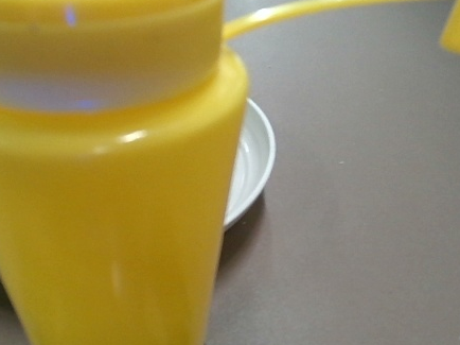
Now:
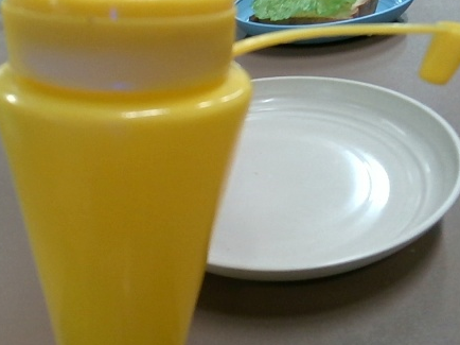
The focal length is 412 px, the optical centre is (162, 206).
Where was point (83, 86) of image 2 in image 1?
moved
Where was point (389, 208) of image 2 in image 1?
hidden
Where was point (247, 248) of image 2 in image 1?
hidden
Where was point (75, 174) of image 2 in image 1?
moved
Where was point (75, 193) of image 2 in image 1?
moved
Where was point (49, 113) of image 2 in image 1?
moved
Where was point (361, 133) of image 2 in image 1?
hidden
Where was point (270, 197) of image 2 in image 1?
hidden
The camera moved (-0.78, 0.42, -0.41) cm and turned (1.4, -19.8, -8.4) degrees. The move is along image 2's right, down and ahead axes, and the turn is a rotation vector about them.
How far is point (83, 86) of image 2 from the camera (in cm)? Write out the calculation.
In image 1: it moved, so can't triangulate
Depth by eye ≈ 5.7 cm
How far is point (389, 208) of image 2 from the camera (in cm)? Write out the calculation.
In image 1: hidden, so can't triangulate
Depth by eye ≈ 21.4 cm
